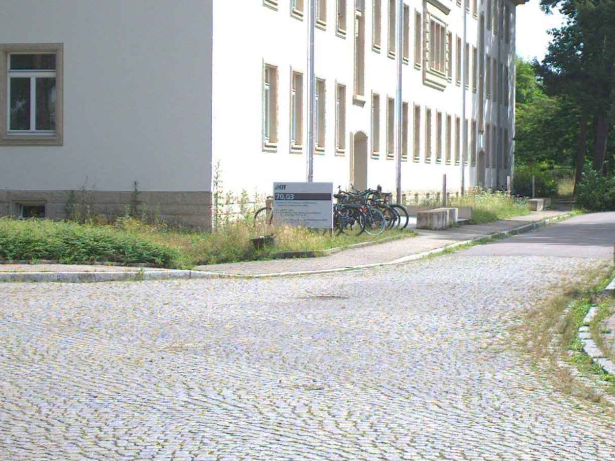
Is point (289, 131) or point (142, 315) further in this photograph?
point (289, 131)

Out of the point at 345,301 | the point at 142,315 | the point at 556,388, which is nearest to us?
the point at 556,388

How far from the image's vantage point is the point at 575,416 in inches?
442

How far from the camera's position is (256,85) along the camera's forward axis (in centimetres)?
4031

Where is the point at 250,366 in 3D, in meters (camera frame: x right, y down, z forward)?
(-0.45, 1.06, 13.76)

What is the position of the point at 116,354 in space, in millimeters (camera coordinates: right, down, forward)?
(-1589, 1026, 14636)

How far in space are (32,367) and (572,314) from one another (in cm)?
754

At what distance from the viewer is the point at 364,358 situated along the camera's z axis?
1440 centimetres

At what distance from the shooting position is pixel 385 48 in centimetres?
5639

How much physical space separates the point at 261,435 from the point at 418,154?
5299cm

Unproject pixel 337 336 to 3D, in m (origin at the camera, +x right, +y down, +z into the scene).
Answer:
(0.28, 0.98, 16.33)

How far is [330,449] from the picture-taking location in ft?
31.5

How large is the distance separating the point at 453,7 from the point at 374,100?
55.9ft

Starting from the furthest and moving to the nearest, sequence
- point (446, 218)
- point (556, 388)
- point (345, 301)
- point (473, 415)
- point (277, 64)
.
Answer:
point (446, 218), point (277, 64), point (345, 301), point (556, 388), point (473, 415)

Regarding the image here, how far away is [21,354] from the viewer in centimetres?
1453

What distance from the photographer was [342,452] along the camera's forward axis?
9.50 metres

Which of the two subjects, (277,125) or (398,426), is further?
(277,125)

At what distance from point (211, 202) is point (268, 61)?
4.89m

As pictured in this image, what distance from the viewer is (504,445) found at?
32.9 ft

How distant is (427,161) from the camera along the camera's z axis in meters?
65.2

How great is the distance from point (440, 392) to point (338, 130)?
123ft

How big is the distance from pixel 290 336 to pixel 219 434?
631cm

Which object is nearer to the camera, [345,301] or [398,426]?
[398,426]
